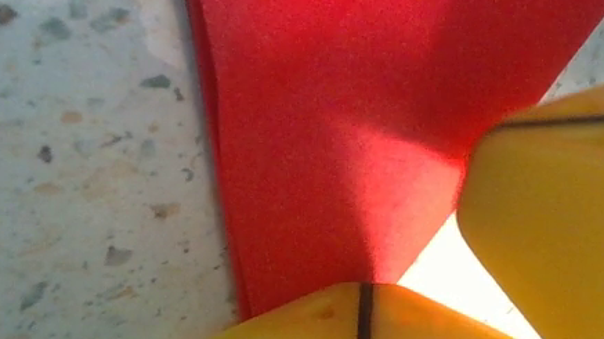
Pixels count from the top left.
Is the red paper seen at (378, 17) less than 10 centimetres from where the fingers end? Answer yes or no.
yes
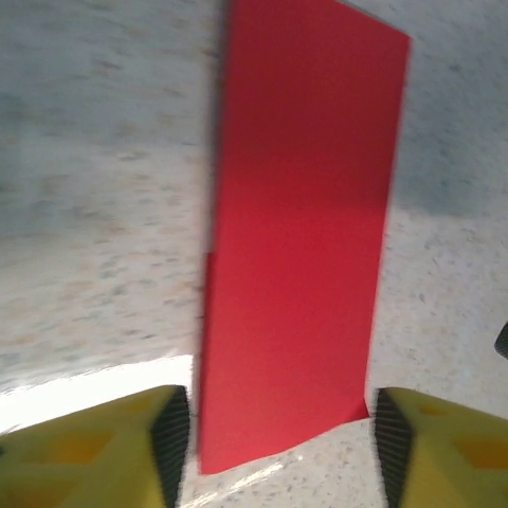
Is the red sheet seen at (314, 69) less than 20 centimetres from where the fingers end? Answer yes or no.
yes
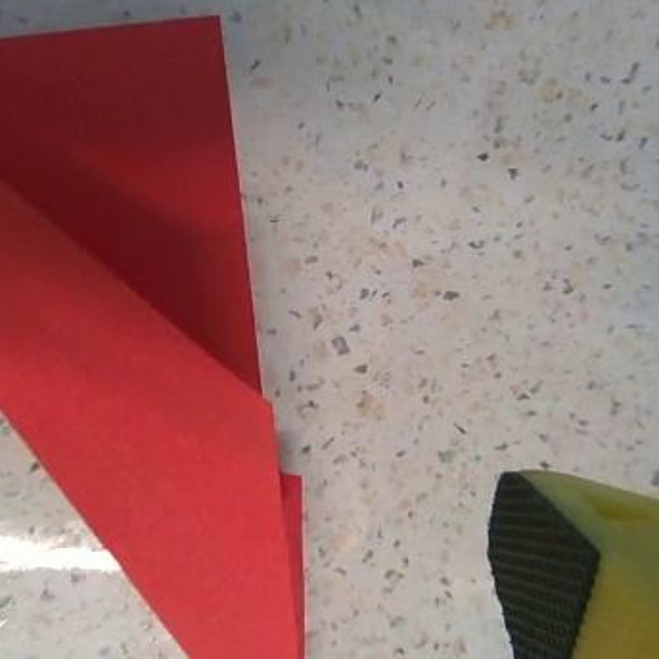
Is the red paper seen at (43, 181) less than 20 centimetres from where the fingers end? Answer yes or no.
yes
